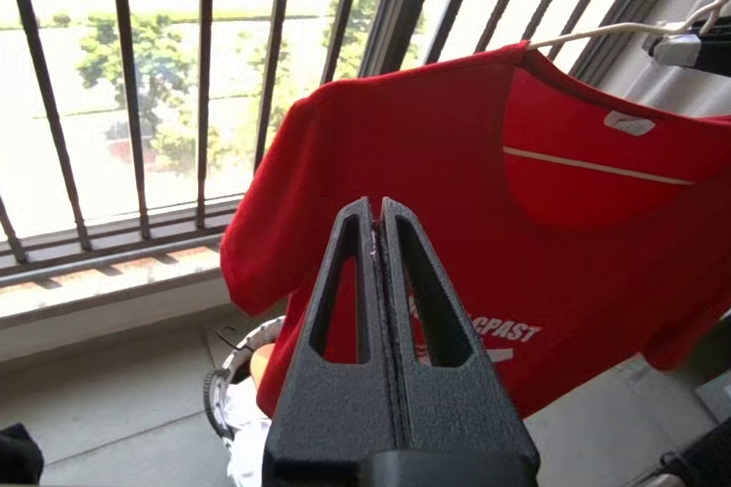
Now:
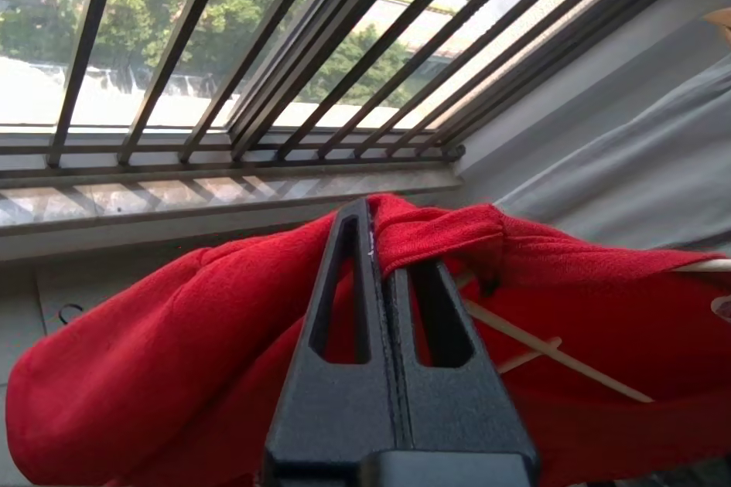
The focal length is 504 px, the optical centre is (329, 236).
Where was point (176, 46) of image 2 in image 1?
[265, 106]
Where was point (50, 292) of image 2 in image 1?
[217, 339]
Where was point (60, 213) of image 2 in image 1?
[212, 265]
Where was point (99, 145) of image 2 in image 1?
[232, 206]
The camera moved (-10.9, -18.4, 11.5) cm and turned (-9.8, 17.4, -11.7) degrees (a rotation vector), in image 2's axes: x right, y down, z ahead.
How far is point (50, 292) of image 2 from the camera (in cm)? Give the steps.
Match in image 1: (217, 339)
Lens distortion: small
Without the rotation = (217, 339) rotated by (9.8, -17.4, 11.7) degrees = (31, 215)
Parallax in y = 215 - 292 = -77 px
Pixels from centre = 215 - 236 = -21 px
Depth = (focal length * move down - pixels from centre * move ahead) / parallax = (504 * (-18.4) - (-21) * 11.5) / (-77) = (-9273.6 - (-241.5)) / (-77) = -9032.1 / (-77) = 117.3 cm
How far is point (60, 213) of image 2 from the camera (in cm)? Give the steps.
Match in image 1: (212, 265)
Lens distortion: small
Without the rotation = (212, 265) rotated by (9.8, -17.4, 11.7) degrees = (37, 131)
Parallax in y = 131 - 213 = -82 px
Pixels from centre = 131 - 236 = -105 px
Depth = (focal length * move down - pixels from centre * move ahead) / parallax = (504 * (-18.4) - (-105) * 11.5) / (-82) = (-9273.6 - (-1207.5)) / (-82) = -8066.1 / (-82) = 98.4 cm
